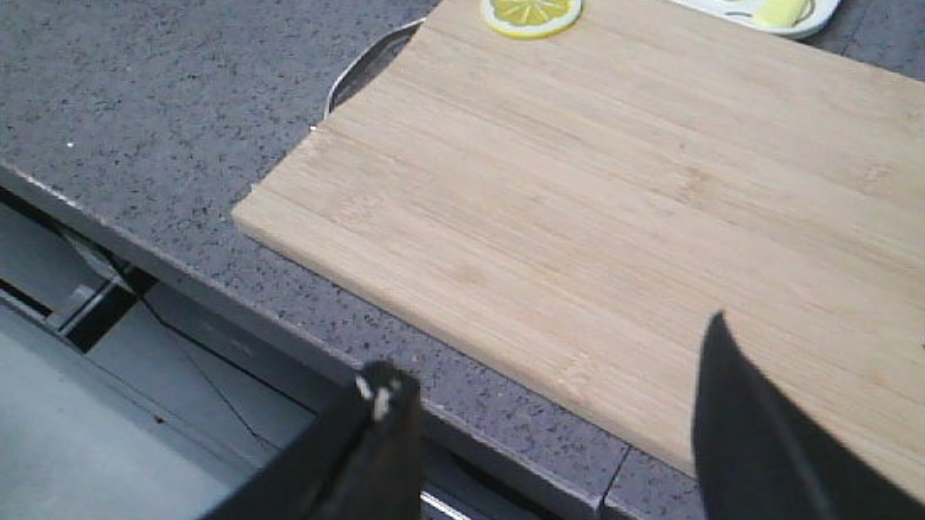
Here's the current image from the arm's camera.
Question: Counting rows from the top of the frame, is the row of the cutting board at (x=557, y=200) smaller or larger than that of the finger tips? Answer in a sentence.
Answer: The row number is smaller for the cutting board at (x=557, y=200).

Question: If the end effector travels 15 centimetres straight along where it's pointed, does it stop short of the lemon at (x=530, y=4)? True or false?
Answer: true

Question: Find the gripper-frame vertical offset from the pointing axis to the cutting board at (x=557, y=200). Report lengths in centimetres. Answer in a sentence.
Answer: The up/down offset of the cutting board at (x=557, y=200) from the tool axis, in the gripper's own frame, is 7.1 centimetres down.

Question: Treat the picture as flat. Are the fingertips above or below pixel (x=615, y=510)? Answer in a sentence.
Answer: In the picture, the fingertips are above pixel (x=615, y=510).

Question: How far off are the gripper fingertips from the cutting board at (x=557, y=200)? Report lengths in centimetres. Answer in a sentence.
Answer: The Euclidean distance from the gripper fingertips to the cutting board at (x=557, y=200) is 27.5 centimetres.

